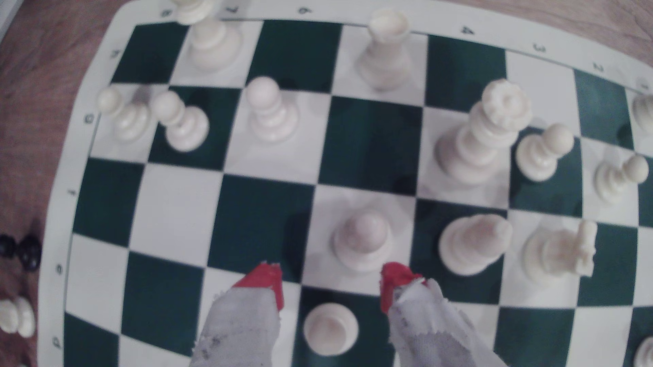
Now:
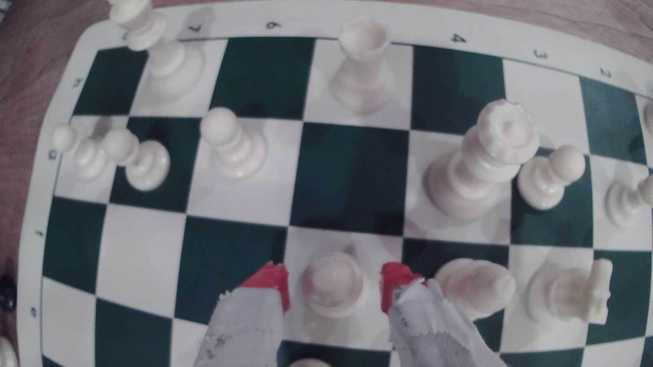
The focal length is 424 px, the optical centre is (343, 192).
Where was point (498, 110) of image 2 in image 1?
[499, 87]
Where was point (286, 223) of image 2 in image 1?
[314, 182]
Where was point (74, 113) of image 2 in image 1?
[113, 81]
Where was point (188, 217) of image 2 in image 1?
[225, 175]
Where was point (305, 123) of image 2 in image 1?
[333, 97]
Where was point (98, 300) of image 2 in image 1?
[131, 253]
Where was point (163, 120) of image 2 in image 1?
[202, 89]
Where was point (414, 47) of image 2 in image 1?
[429, 36]
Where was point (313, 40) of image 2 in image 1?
[341, 25]
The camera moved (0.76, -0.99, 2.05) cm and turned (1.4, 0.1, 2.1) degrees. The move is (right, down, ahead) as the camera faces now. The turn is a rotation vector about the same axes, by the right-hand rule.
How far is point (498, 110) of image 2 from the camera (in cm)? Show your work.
In image 1: (499, 87)
Lens distortion: too large to triangulate
Depth by eye ≈ 9.0 cm
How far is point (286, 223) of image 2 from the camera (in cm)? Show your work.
In image 1: (314, 182)
Lens distortion: small
Without the rotation = (314, 182) rotated by (-1.4, -0.1, -2.1) degrees = (313, 193)
Disparity in y = 193 − 223 = -30 px
Pixels from centre = 193 − 192 = 1 px
Depth = (focal length × move down − pixels from centre × move ahead) ÷ disparity = (424 × (-0.99) − 1 × 2.05) ÷ (-30) = (-419.76 − 2.05) ÷ (-30) = -421.81 ÷ (-30) = 14.1 cm
